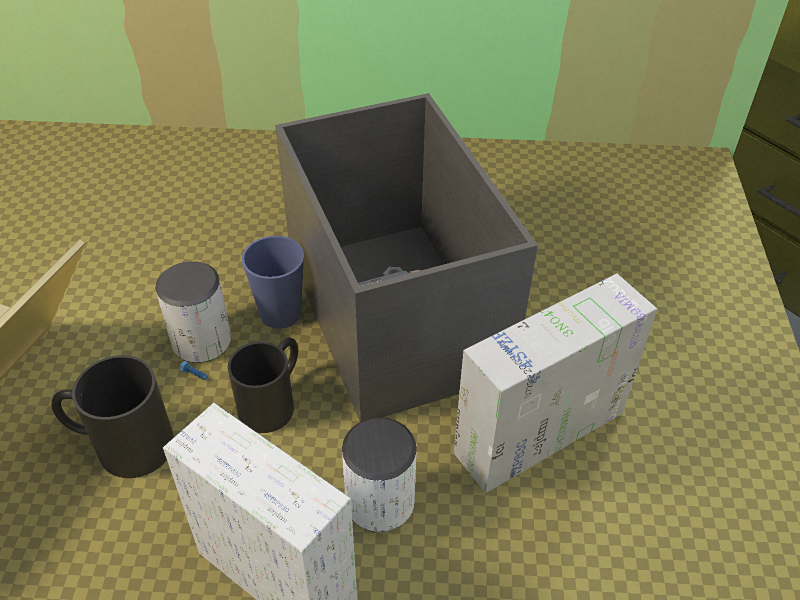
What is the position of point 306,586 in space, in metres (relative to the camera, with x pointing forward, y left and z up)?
(0.724, 0.079, -0.242)

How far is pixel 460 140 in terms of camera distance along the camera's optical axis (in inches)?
39.91

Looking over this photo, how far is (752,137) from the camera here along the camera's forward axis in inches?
65.55

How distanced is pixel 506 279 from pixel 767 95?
3.158ft

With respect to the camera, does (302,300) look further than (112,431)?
Yes

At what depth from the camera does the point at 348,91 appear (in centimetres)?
133.6

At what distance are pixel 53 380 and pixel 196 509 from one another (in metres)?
0.351

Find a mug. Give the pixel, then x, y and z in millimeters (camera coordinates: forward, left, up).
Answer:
(261, 369), at (1005, 162, -82)

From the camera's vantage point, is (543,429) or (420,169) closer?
(543,429)

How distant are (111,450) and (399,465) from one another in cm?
31.4

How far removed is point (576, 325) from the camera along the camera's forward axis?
33.98 inches

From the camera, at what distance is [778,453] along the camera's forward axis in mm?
977

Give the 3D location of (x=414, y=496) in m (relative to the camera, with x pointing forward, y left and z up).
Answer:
(0.912, -0.015, -0.209)

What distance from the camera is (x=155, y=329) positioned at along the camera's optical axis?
1.098 m

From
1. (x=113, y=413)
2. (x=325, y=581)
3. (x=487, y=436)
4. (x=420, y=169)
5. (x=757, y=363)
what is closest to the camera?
(x=325, y=581)

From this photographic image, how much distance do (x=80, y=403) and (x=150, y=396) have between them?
0.082 metres

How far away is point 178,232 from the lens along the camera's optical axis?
1225 mm

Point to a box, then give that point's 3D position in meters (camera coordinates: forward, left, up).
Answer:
(549, 380), at (0.847, -0.148, -0.080)

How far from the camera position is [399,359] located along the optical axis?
0.940 m
